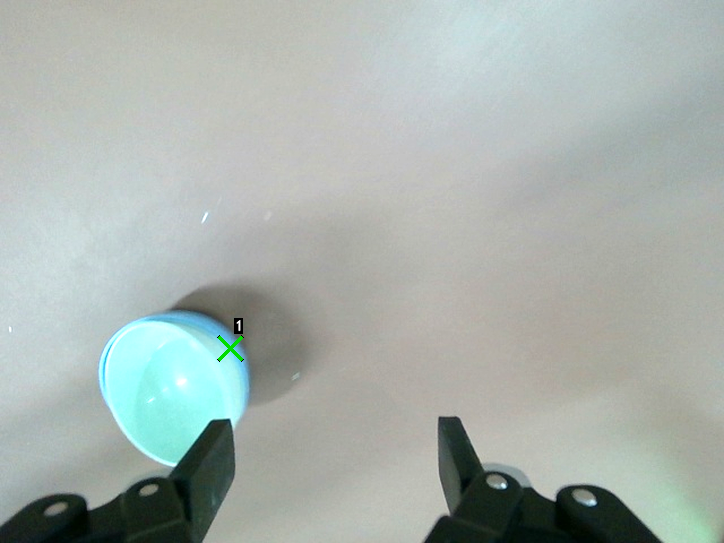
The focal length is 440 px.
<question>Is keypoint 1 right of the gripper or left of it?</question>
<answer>left</answer>
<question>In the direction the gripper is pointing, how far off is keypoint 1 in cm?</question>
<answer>22.1</answer>
